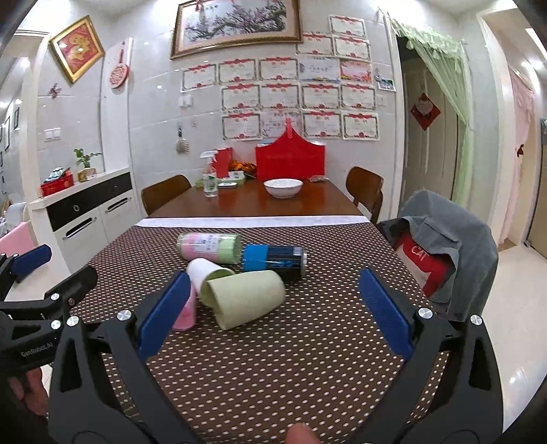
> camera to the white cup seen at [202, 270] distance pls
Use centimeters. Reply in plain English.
The distance between the lens and the white cup seen at [202, 270] is 32.6 centimetres.
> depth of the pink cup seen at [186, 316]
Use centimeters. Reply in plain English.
From the viewpoint of this photo, the pink cup seen at [186, 316] is 26.6 centimetres away.
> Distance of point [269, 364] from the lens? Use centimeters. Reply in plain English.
The scene depth at point [269, 364] is 22.5 centimetres.
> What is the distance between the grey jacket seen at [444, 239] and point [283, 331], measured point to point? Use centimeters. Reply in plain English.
The actual distance between the grey jacket seen at [444, 239] and point [283, 331] is close to 57.1 centimetres.
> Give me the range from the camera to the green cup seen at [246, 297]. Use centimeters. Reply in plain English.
The camera sees the green cup seen at [246, 297] at a depth of 27.5 centimetres.
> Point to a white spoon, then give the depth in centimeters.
This photo doesn't show any white spoon.
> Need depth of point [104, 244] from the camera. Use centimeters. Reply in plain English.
Judging by eye, point [104, 244] is 111.6 centimetres from the camera.
